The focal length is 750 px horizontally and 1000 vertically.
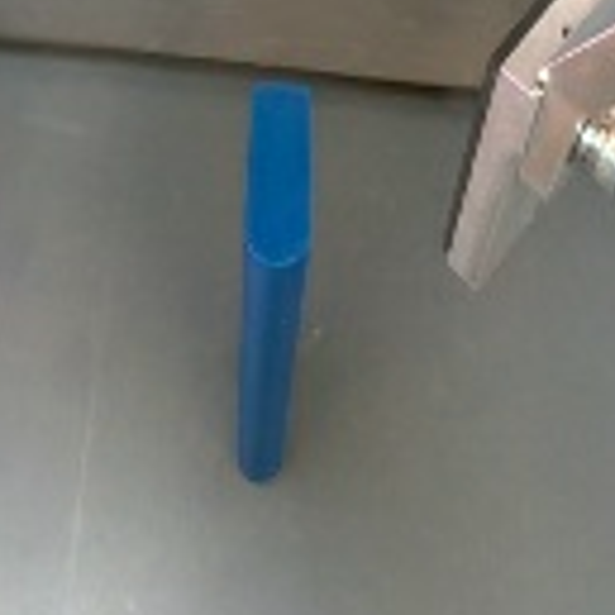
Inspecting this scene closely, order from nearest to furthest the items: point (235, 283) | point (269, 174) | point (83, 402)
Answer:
point (269, 174)
point (83, 402)
point (235, 283)

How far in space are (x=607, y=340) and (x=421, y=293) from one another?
0.069 metres

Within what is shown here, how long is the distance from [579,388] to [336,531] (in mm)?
97

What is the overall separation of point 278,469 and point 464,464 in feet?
0.204

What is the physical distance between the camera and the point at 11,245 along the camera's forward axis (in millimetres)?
269

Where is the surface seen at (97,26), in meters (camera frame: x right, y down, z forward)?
(-0.087, -0.087, 0.296)

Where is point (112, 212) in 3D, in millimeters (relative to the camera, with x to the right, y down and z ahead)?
(-74, -27, 278)

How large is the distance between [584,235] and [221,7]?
0.160 m

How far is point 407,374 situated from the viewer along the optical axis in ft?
0.875

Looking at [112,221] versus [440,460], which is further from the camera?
[112,221]

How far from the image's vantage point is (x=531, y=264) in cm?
29.0

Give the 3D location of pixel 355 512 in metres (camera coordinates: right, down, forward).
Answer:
(0.015, 0.049, 0.247)

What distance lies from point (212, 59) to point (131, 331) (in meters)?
0.097

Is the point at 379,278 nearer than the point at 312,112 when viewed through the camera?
Yes

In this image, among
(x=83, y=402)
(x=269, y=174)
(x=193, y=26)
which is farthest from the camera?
(x=193, y=26)

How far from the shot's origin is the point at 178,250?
27.6 centimetres

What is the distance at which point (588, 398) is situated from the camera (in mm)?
271

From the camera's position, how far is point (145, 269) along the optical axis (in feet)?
0.889

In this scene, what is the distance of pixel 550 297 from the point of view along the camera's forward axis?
0.933 feet

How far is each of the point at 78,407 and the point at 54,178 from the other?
7.4cm

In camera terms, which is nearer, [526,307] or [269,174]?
[269,174]

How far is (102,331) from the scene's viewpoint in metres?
0.260

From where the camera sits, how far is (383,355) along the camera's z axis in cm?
26.8
